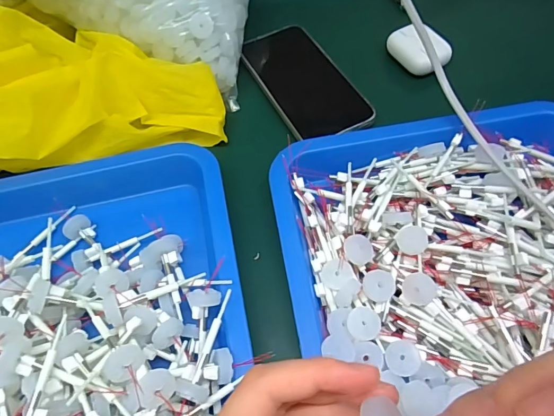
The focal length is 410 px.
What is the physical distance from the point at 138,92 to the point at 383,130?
0.217 meters

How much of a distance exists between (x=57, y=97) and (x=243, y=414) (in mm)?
302

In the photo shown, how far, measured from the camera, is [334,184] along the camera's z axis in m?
0.329

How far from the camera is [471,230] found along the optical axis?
11.57 inches

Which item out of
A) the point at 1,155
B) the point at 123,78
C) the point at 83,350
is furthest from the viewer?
the point at 123,78

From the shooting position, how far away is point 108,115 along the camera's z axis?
0.360 m

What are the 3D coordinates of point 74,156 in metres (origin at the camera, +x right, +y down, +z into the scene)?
(-0.178, -0.046, 0.359)

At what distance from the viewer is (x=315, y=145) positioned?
13.09 inches

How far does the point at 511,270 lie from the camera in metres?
0.274

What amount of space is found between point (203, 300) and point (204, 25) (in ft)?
0.810

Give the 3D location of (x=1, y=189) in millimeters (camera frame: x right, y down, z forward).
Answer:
(-233, -16, 345)

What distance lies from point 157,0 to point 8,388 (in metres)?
0.309

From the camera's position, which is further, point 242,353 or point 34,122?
point 34,122

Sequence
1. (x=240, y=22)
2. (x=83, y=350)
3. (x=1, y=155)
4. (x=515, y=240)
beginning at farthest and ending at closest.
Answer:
(x=240, y=22) > (x=1, y=155) > (x=515, y=240) > (x=83, y=350)

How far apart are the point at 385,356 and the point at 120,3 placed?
13.97 inches

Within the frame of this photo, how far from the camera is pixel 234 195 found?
355mm

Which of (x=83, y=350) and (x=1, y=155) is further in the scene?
(x=1, y=155)

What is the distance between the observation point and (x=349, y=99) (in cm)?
37.9

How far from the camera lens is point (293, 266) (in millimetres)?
281

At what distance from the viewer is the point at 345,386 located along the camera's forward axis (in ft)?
0.477

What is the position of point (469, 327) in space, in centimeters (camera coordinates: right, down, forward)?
(12.2, 7.5, 25.9)

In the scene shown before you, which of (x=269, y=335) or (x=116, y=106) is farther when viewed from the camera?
(x=116, y=106)

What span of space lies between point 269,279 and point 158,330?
89mm
